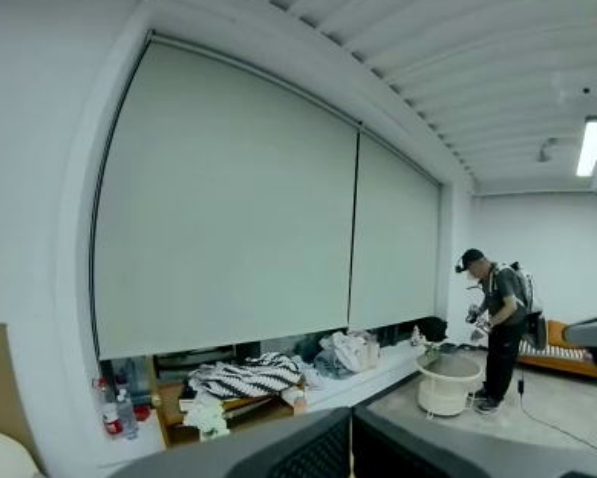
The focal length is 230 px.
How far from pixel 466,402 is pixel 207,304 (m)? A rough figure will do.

approx. 2.3m

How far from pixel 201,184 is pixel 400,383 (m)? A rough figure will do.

approx. 2.5m

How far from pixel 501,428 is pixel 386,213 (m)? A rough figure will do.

approx. 2.3m

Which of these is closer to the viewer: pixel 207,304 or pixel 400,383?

pixel 207,304

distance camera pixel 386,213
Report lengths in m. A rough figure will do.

approx. 2.2m

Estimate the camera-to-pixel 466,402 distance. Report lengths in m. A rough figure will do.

approx. 1.4m

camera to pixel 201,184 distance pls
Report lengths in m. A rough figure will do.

approx. 1.3m

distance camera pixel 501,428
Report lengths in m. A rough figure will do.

approx. 1.0m

